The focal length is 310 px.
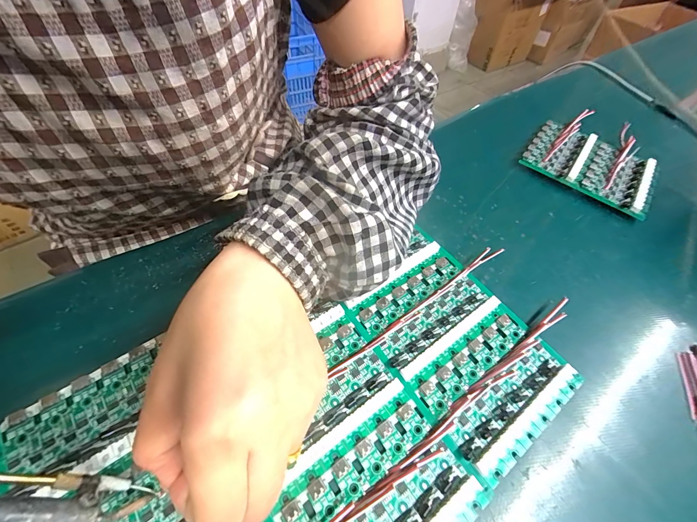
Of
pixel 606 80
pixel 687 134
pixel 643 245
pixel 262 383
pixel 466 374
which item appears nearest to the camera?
pixel 262 383

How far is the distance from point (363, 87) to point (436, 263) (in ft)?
0.485

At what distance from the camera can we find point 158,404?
0.142m

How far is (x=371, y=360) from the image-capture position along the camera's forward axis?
0.681 feet

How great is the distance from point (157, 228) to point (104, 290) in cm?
7.7

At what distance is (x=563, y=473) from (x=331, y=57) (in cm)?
31.8

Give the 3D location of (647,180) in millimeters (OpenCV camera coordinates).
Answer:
(305, -83, 315)

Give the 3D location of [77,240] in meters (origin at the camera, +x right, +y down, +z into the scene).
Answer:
(-0.249, -0.019, 0.283)

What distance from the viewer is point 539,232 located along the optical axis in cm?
28.6

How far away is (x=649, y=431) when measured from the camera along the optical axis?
19.5cm

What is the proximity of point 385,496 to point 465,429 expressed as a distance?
61 millimetres

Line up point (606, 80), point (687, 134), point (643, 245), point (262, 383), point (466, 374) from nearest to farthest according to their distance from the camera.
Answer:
1. point (262, 383)
2. point (466, 374)
3. point (643, 245)
4. point (687, 134)
5. point (606, 80)

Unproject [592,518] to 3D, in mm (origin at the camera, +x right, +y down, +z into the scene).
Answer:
(133, 141, 168)

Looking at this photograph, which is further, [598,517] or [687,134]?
[687,134]

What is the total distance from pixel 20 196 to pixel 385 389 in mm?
252

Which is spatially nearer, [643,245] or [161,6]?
[161,6]

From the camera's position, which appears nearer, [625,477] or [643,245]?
[625,477]

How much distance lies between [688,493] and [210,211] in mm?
391

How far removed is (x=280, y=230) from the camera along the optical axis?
0.555 feet

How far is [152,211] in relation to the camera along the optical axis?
24.1cm

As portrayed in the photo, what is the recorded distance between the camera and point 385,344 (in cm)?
21.6

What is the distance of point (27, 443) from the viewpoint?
0.558 ft

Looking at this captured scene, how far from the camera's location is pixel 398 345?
21.6 cm
